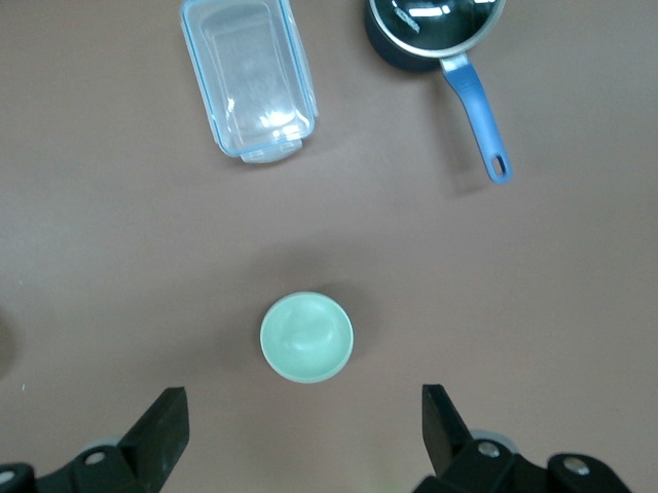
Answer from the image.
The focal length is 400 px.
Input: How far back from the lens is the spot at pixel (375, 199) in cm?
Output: Approximately 60.0 centimetres
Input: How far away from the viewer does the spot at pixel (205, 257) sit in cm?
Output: Approximately 60.5 centimetres
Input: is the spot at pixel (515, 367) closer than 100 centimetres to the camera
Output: Yep
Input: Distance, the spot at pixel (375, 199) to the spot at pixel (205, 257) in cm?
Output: Approximately 27.3 centimetres
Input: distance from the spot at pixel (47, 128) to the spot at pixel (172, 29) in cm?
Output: Approximately 23.3 centimetres
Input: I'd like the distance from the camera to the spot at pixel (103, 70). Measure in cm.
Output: Approximately 56.6 centimetres
